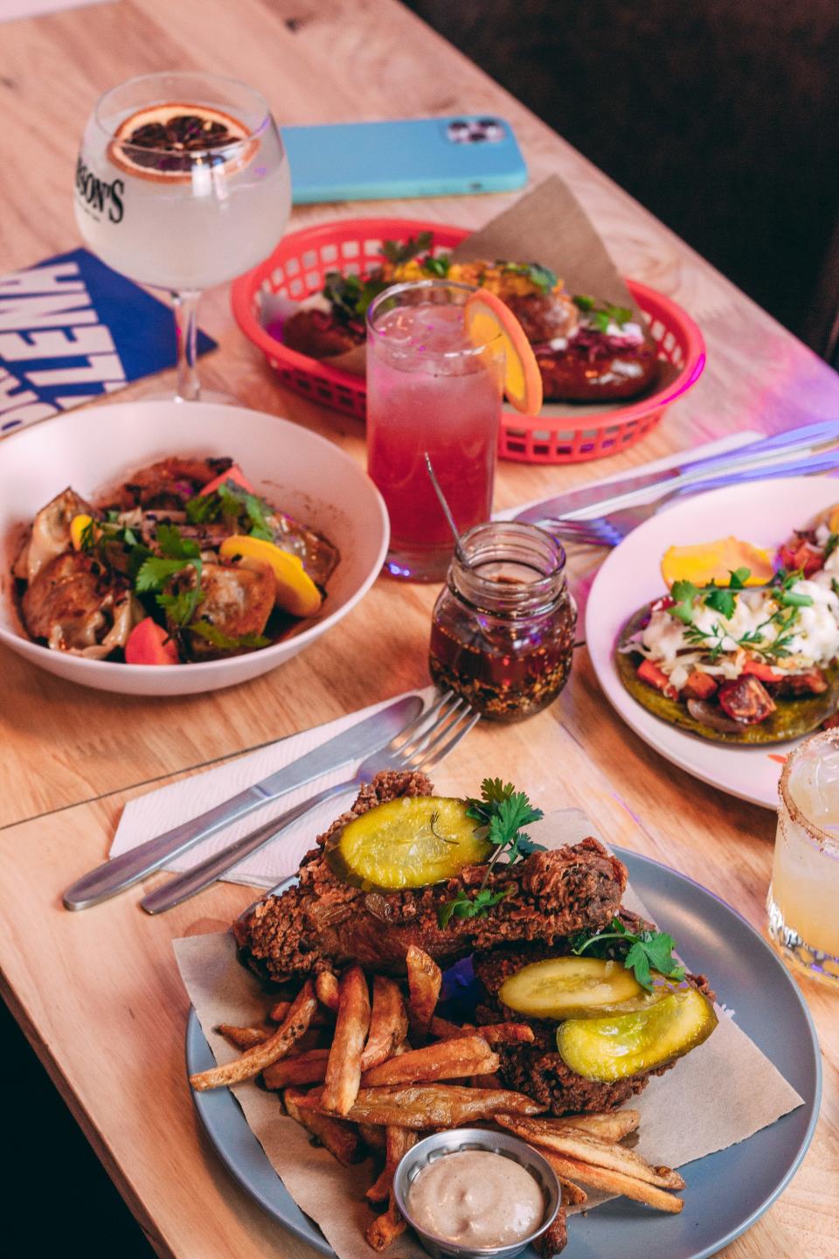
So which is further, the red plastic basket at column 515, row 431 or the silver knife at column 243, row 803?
My answer is the red plastic basket.
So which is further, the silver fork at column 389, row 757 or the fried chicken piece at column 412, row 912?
My answer is the silver fork.
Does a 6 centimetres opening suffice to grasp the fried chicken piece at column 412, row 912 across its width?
No
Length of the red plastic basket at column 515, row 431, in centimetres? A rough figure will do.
It's about 27 centimetres long.
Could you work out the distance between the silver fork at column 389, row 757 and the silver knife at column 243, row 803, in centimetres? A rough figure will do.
I get 8 centimetres.
